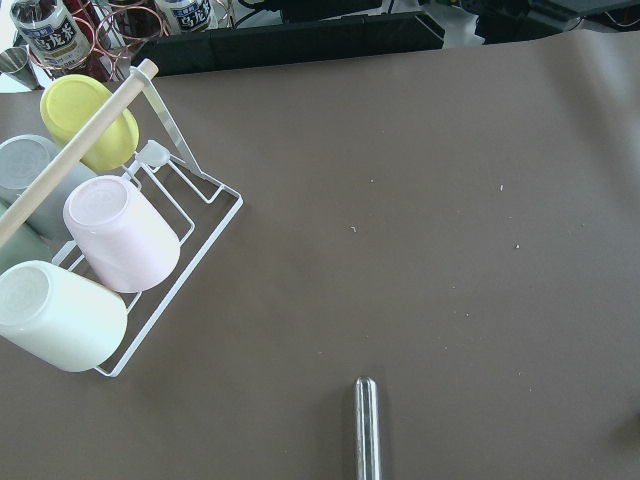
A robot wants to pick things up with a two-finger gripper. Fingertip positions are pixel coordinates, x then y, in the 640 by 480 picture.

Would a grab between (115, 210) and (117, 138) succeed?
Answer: No

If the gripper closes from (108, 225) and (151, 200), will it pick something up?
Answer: No

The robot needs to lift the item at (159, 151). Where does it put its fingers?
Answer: [[134, 195], [182, 144]]

